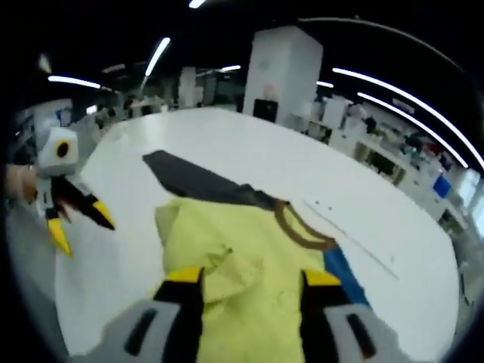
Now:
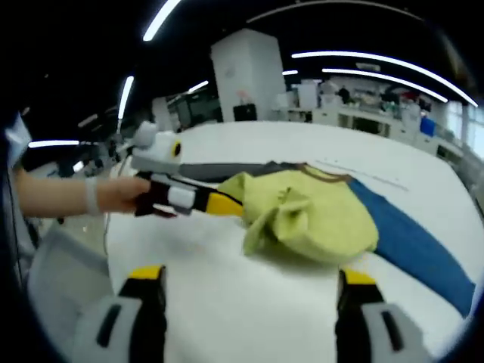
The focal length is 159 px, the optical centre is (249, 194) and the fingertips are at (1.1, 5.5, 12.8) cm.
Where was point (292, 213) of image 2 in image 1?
[207, 303]
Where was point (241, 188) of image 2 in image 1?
[170, 226]
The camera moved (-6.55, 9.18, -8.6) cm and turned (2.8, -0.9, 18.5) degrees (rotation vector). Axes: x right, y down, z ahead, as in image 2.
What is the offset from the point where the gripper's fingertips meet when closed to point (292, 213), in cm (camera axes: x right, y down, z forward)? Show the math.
In image 1: (207, 303)
Lens distortion: too large to triangulate
Depth by eye: about 20.5 cm
Right of the camera: about 5.7 cm
Down from the camera: about 2.5 cm
Offset = (right, down, depth) - fingertips = (5.7, 2.5, 20.5) - (1.1, 5.5, 12.8) = (4.6, -3.0, 7.7) cm
Is that point where the fingertips would close? no
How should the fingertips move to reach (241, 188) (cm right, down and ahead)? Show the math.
In image 1: (170, 226)
Lens distortion: small
With the camera's turn undone = (170, 226) rotated by (-2.8, 0.9, -18.5) degrees = (187, 257)
Shift in y = 257 - 188 = 69 px
Pixels from centre = 257 - 194 = 63 px
Depth = (focal length * move down - pixels from centre * move ahead) / shift = (159 * 9.18 - 63 * (-8.6)) / 69 = (1459.62 - (-541.8)) / 69 = 2001.42 / 69 = 29.0 cm
Right of the camera = (x - centre x) * depth / focal length = (241 - 249) * 29.0 / 159 = -1.5 cm
Down from the camera = (y - centre y) * depth / focal length = (188 - 194) * 29.0 / 159 = -1.1 cm
Offset = (right, down, depth) - fingertips = (-1.5, -1.1, 29.0) - (1.1, 5.5, 12.8) = (-2.6, -6.6, 16.2) cm
Is that point where the fingertips would close? no
